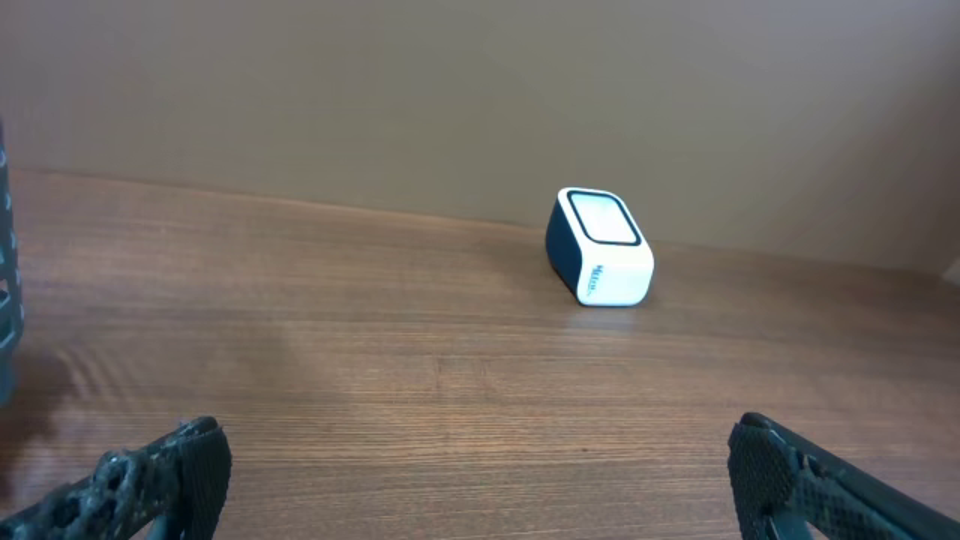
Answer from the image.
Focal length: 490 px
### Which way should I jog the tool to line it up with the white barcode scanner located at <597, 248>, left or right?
Right.

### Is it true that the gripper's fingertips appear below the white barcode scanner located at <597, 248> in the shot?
Yes.

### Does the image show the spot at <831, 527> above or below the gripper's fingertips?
Below.

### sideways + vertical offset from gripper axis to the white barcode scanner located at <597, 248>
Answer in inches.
Right by 4.7 in, down by 5.0 in.

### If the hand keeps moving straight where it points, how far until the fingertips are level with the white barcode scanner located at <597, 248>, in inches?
~15.3 in.

